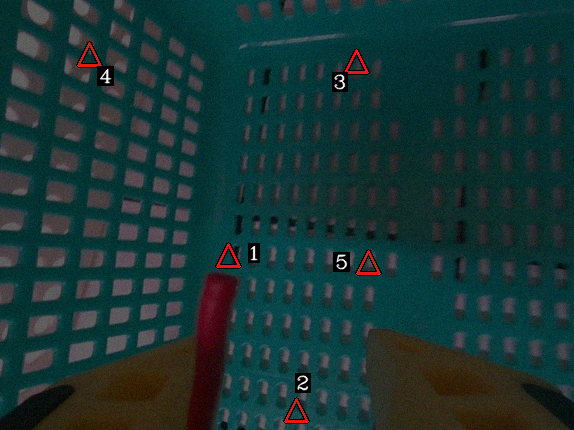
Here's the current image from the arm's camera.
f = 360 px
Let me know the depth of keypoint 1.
17.1 centimetres
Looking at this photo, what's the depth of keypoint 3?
16.8 centimetres
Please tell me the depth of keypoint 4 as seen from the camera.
12.0 centimetres
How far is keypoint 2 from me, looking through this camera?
15.4 centimetres
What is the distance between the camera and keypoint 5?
15.6 centimetres
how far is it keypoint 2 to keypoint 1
7.6 centimetres
